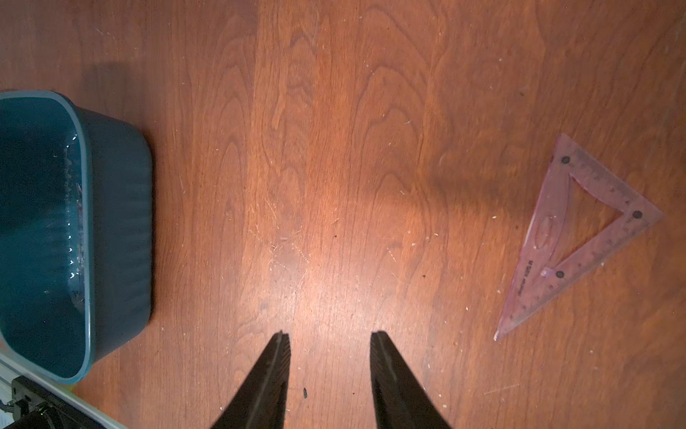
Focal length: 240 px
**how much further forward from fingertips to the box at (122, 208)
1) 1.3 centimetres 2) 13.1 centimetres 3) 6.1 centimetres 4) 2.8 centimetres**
2

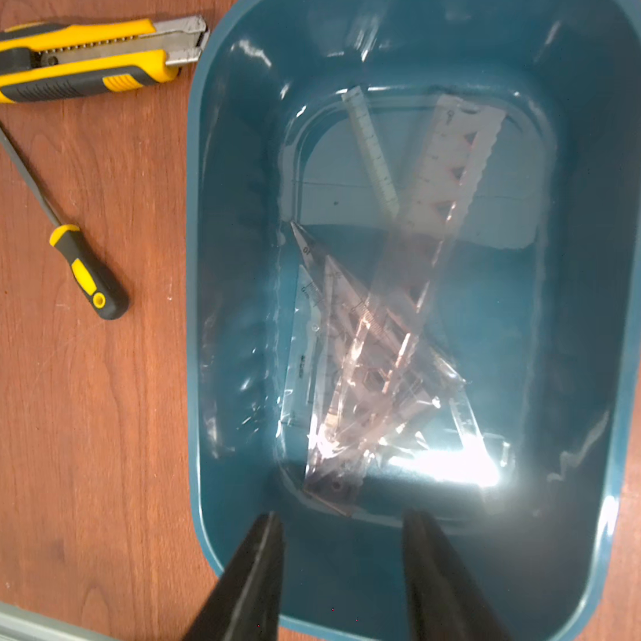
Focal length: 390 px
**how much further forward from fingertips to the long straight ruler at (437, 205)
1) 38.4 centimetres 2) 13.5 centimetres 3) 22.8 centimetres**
2

